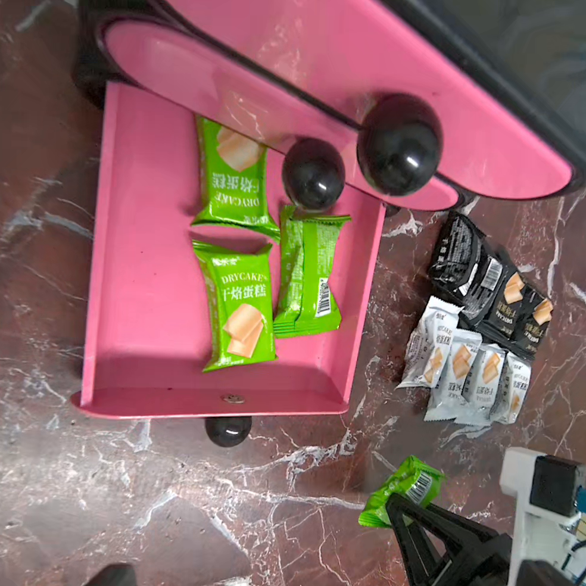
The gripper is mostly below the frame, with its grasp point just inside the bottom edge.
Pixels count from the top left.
The straight-line distance between the gripper tips and the pink drawer at (144, 293) is 20 cm.
